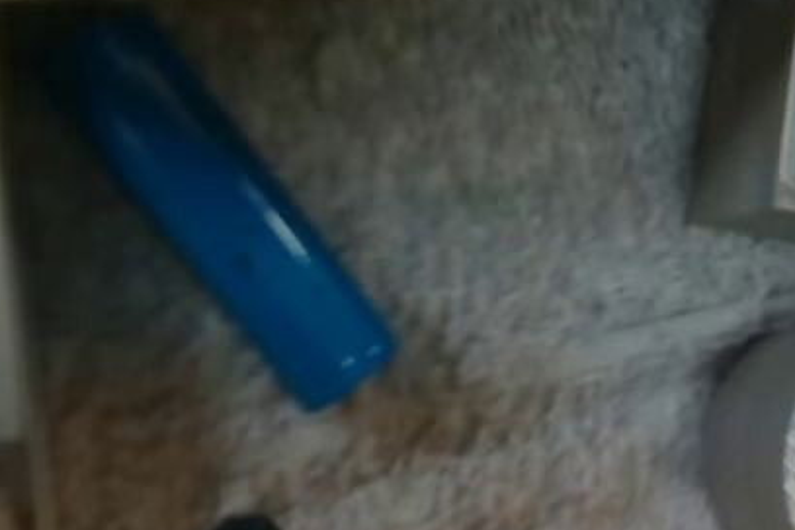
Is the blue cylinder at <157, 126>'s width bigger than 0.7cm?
yes
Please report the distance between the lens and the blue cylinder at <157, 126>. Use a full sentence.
As far as I can tell, the blue cylinder at <157, 126> is 17.2cm from the camera.
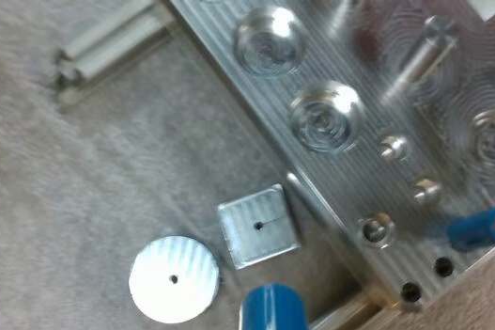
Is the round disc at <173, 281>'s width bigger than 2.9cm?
yes
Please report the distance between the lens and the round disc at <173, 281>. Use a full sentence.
As far as I can tell, the round disc at <173, 281> is 32.6cm from the camera.
